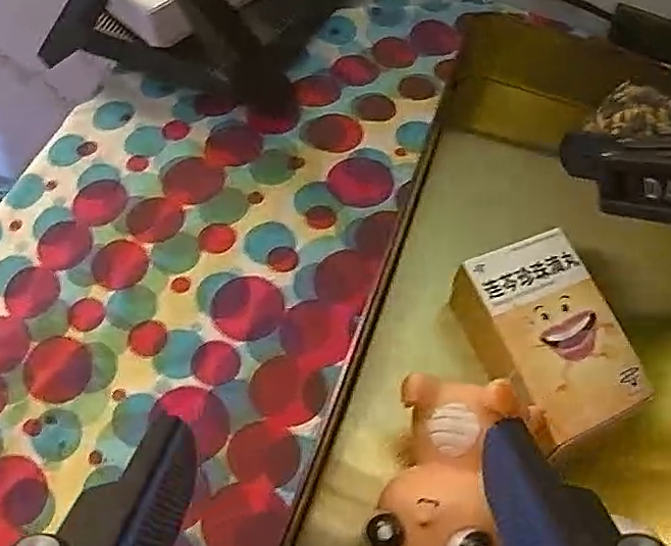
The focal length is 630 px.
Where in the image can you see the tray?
(389, 293)

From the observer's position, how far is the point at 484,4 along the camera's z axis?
1.279 ft

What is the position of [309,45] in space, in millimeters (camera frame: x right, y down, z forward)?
(-16, -137, 361)

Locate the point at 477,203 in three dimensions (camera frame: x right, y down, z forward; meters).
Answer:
(0.071, -0.034, 0.304)

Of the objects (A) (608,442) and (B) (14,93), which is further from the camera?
(B) (14,93)

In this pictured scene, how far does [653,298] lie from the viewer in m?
0.278

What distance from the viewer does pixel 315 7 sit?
0.349 m

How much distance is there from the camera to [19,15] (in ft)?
1.961

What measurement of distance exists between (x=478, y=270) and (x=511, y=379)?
4.5 centimetres

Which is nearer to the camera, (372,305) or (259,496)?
(259,496)

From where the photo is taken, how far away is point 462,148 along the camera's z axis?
322 mm

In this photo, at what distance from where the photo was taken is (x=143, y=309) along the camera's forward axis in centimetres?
27.4

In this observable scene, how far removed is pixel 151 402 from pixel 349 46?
23.9 cm

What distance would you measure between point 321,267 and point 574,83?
18.2 cm

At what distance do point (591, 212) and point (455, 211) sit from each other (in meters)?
0.074

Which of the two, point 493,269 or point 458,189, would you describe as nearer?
point 493,269

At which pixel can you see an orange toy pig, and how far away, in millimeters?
(444, 505), 185 millimeters

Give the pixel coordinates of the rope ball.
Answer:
(636, 111)

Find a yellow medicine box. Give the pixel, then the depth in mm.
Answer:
(551, 335), 232 mm

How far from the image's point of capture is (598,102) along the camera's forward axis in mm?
330

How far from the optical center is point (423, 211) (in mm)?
300
